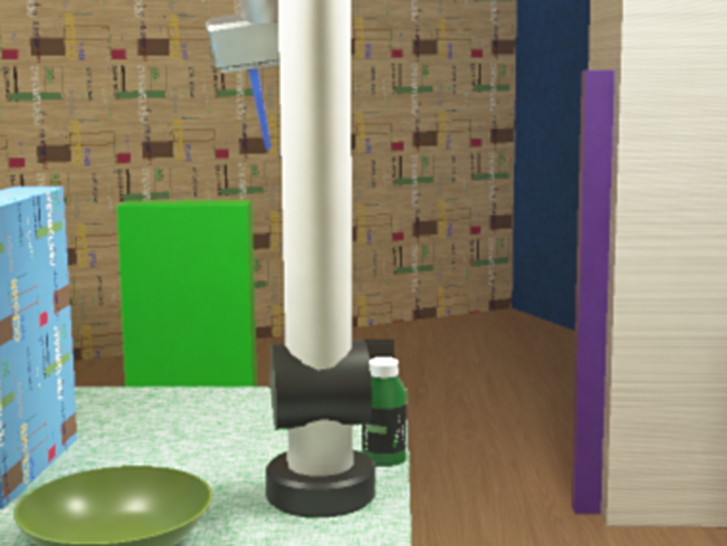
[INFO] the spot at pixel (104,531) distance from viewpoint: 0.972 meters
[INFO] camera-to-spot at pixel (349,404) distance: 1.002 meters
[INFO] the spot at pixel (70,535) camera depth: 0.962 meters
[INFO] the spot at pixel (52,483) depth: 0.988 meters
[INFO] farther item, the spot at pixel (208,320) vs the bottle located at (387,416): The spot at pixel (208,320)
